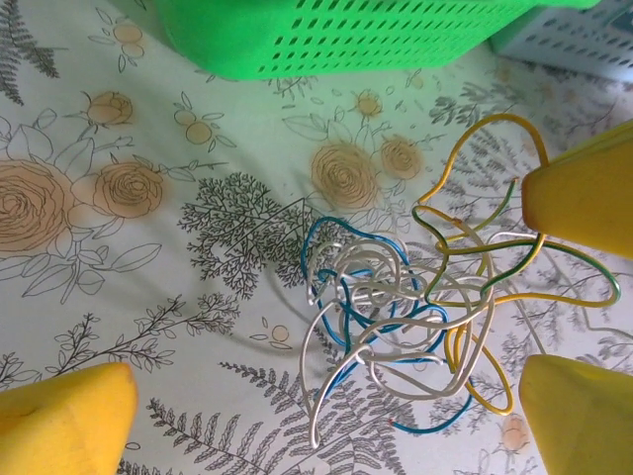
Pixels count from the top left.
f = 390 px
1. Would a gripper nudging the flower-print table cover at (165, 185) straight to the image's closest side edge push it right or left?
left
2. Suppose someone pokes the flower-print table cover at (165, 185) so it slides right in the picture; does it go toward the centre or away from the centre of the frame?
toward the centre
